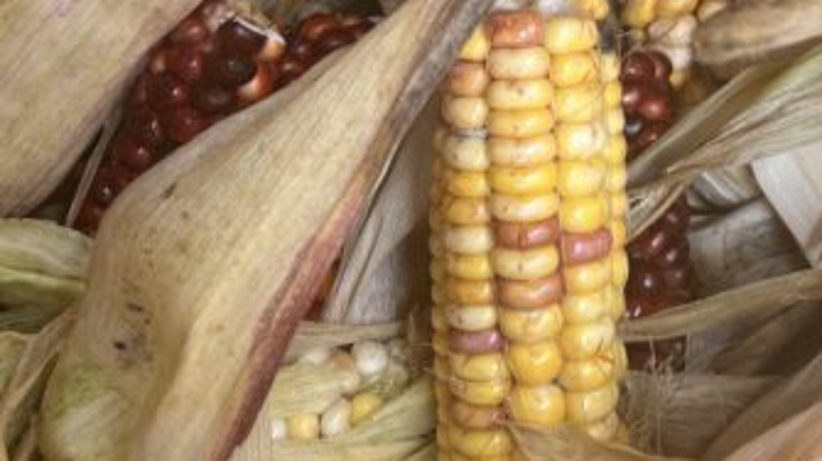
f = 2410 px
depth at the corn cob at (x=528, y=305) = 52.9 cm.
